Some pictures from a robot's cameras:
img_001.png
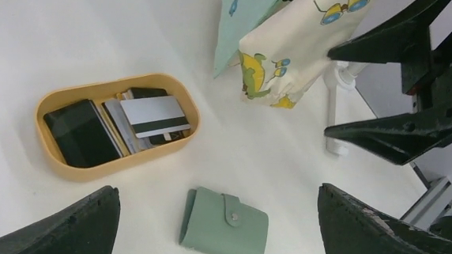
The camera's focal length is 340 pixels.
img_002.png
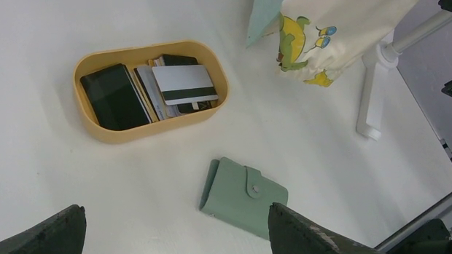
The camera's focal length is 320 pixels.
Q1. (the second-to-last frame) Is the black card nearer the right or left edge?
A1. left

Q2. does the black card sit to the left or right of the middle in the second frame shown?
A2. left

